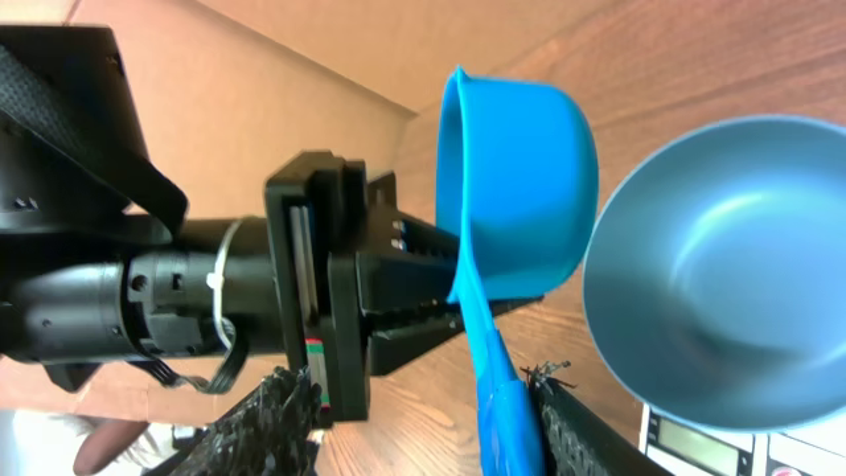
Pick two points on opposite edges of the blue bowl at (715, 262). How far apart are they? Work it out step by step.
Physical size ~ 16.4 cm
Opposite edges: (715, 124), (715, 427)
Size in the image = 427 - 124 = 303 px
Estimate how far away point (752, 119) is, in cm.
22.6
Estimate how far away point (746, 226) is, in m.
0.272
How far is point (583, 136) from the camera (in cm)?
13.2
